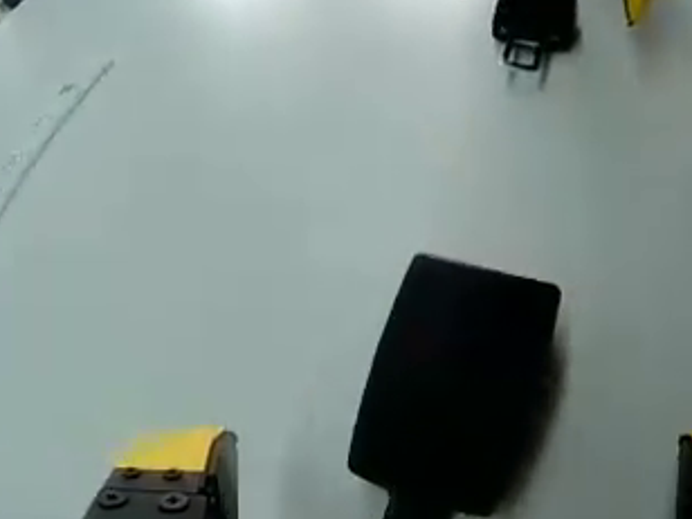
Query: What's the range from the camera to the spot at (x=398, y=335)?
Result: 13.8 centimeters
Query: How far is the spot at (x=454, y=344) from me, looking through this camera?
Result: 13.3 centimeters
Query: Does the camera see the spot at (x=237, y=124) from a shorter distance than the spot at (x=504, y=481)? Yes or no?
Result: no
